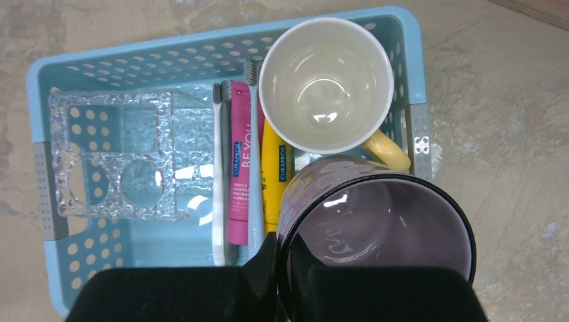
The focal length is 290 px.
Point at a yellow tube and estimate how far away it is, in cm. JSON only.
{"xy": [273, 181], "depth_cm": 25.3}
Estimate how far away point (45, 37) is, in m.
0.319
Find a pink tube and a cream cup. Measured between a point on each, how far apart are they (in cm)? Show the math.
Pink tube: at (239, 161), depth ≈ 26.4 cm
Cream cup: at (326, 83), depth ≈ 26.1 cm
Gap across the image ≈ 10.5 cm
Depth gap = 26.4 − 26.1 = 0.3 cm
Total distance = √(gap across the image² + depth gap²) = √(10.5² + 0.3²) = 10.5 cm
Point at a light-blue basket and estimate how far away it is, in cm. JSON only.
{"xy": [201, 39], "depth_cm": 20.8}
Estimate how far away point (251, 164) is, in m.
0.257
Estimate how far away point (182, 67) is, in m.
0.254
